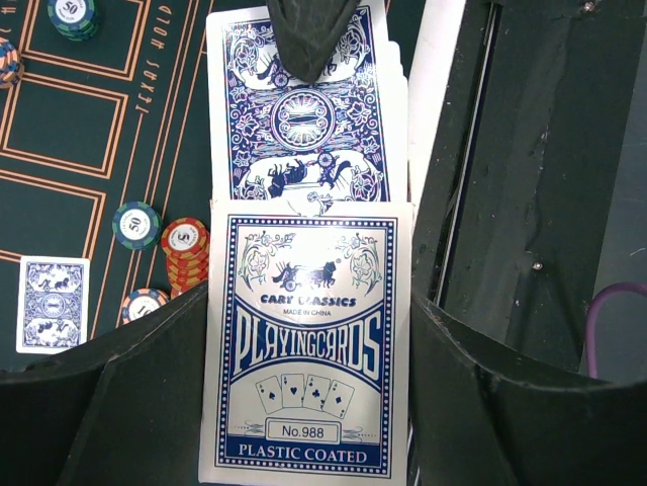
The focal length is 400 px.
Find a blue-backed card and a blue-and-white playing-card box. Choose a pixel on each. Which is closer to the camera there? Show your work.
Blue-backed card: at (53, 293), depth ≈ 35.8 cm
Blue-and-white playing-card box: at (306, 372), depth ≈ 12.3 cm
Compare the depths: 12.3 < 35.8
Closer: blue-and-white playing-card box
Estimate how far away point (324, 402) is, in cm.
12.1
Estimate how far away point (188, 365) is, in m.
0.109
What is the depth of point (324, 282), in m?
0.126
